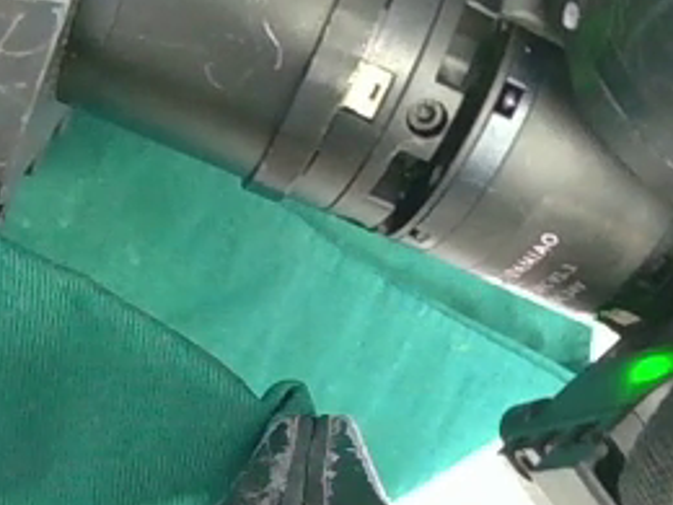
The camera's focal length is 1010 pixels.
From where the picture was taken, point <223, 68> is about 138 mm away.
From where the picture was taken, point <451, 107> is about 143 mm away.
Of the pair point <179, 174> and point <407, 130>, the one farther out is point <179, 174>.
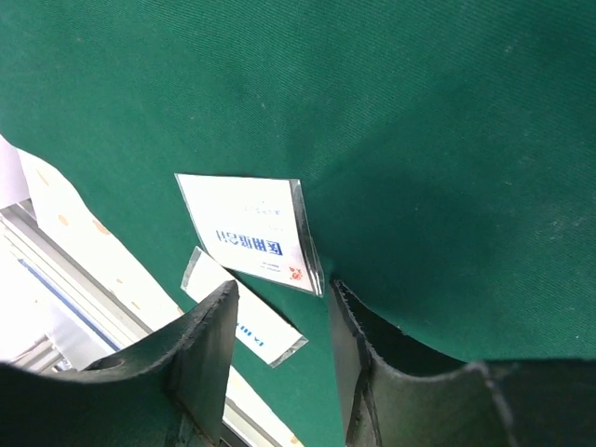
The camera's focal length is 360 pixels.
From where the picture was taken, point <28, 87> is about 197 mm away.
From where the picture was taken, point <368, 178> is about 114 mm away.
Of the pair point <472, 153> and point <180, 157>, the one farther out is point <180, 157>.
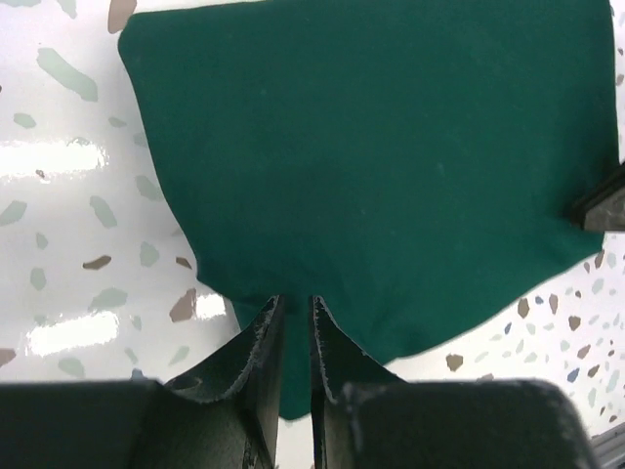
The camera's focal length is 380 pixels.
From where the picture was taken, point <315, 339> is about 99 mm away.
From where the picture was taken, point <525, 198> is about 231 mm away.
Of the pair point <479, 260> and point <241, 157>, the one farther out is point <479, 260>.
